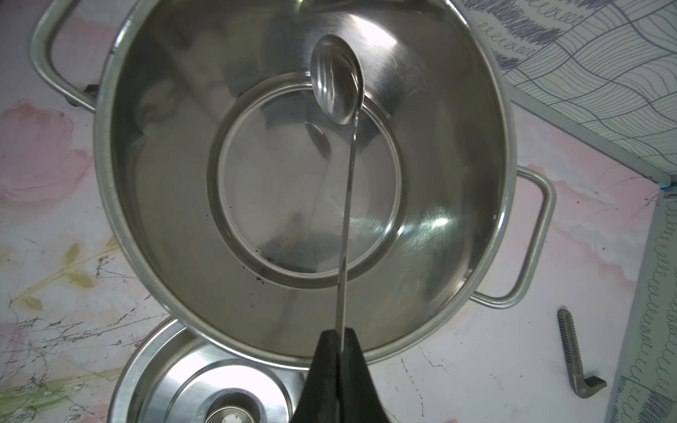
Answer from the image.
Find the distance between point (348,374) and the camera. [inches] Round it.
Close to 3 inches.

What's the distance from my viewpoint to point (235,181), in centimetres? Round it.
Approximately 30 centimetres.

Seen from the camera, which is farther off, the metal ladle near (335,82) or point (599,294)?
point (599,294)

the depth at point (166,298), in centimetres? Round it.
Point (166,298) sits about 13 centimetres away.

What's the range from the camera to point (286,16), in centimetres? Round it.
Its depth is about 21 centimetres.

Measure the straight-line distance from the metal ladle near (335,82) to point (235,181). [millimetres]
Approximately 167 millimetres.

